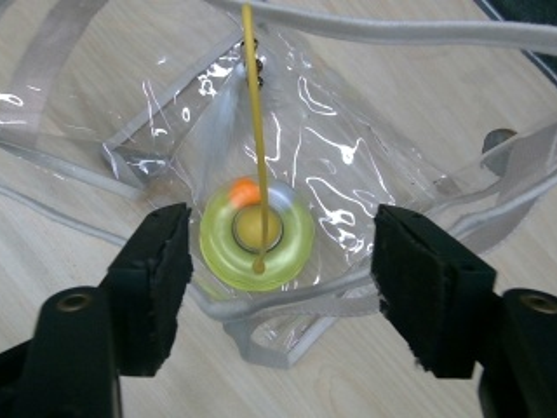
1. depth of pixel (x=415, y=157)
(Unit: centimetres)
35.8 centimetres
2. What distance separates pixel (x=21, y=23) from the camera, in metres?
0.327 metres
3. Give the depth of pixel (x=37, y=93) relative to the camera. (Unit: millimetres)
251 millimetres
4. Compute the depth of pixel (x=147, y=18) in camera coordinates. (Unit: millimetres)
341 millimetres
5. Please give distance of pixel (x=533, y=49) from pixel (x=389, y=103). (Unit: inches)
8.2 inches
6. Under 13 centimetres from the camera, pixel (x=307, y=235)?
No
